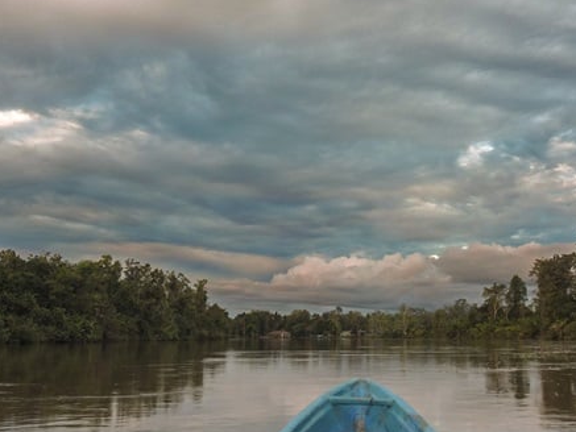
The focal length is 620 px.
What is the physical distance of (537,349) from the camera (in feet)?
123

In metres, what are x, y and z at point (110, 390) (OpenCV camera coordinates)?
(-3.96, 3.99, 15.16)

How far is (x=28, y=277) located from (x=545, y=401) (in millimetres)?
48204

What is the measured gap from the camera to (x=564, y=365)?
2138 centimetres

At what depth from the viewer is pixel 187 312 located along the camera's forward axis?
269ft

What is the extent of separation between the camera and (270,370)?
2178 cm

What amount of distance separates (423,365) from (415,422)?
1915 centimetres

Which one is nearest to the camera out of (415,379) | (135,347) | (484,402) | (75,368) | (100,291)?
(484,402)

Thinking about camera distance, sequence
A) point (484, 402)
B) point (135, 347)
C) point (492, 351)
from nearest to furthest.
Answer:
1. point (484, 402)
2. point (492, 351)
3. point (135, 347)

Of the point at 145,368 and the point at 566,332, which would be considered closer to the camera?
the point at 145,368

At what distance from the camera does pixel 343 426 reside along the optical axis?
5.83m

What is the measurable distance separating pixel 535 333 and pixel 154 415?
6155 cm

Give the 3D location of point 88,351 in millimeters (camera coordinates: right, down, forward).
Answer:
(-11801, 8172, 40333)

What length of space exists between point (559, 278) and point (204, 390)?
168 feet

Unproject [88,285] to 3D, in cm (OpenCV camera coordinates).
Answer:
(-1734, 610, 5890)

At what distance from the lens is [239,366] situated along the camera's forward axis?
2421cm

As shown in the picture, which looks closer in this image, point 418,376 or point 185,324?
point 418,376

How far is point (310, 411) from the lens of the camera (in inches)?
223

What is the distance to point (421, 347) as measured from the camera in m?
49.6

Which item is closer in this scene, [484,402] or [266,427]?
[266,427]

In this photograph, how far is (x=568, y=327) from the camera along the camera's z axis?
54.0m

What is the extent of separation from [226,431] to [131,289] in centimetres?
6209

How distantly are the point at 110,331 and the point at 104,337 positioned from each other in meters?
0.91
